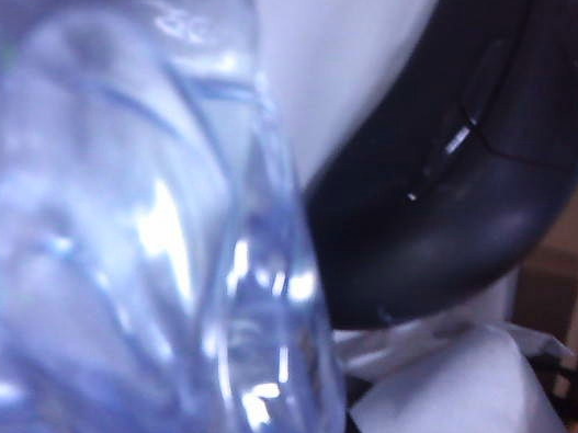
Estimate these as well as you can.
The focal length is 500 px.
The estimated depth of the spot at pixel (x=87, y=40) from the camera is 8.2 cm.
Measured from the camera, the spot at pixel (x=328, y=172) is 12.5 cm away.
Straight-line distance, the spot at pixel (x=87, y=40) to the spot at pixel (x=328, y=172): 6.4 cm.
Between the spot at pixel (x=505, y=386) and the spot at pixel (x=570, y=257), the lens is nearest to the spot at pixel (x=505, y=386).
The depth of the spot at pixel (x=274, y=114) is 11.1 cm.
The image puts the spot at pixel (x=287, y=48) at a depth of 10.8 cm.
